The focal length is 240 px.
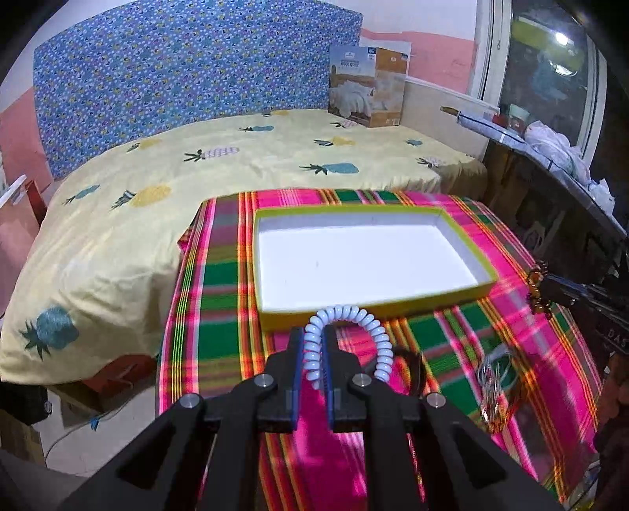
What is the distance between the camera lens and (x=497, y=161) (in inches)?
35.06

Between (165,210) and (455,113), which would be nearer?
(165,210)

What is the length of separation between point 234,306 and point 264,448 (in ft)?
0.431

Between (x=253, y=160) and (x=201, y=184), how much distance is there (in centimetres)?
20.1

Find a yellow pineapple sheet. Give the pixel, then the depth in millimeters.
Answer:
(196, 165), 643 millimeters

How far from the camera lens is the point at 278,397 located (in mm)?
68

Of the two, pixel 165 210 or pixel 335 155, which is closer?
pixel 165 210

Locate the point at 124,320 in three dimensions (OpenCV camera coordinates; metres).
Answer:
(-0.335, 0.090, 0.333)

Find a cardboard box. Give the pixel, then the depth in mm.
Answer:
(369, 87), 1032 mm

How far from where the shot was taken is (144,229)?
398 mm

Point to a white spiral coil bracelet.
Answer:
(379,334)

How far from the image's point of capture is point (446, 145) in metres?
1.122

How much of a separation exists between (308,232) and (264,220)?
0.058 m

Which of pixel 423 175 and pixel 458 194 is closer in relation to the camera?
pixel 423 175

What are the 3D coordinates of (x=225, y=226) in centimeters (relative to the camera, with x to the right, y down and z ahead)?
(-11.4, -5.8, 30.4)

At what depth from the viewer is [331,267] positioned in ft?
0.869

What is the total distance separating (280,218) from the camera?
11.63 inches

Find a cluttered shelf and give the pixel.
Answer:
[550, 149]

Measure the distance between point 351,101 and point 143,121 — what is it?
1174 mm

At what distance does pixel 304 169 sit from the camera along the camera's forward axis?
0.641 m

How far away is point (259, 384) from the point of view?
71 mm
